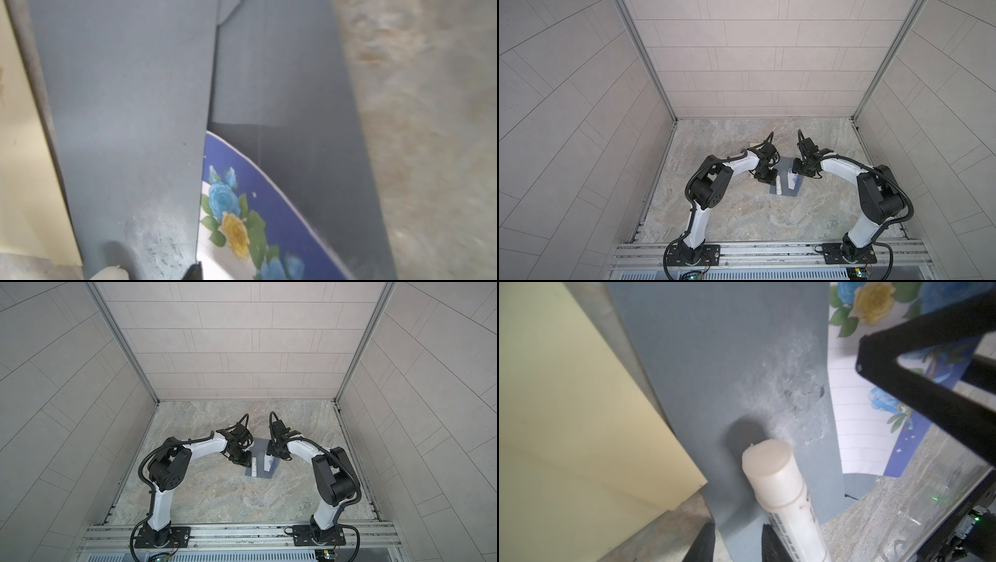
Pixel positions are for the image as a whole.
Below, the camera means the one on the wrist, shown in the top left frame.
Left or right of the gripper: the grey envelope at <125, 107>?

Left

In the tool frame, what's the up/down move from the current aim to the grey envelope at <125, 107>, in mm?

57 mm up

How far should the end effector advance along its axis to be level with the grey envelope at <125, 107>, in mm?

Around 39 mm

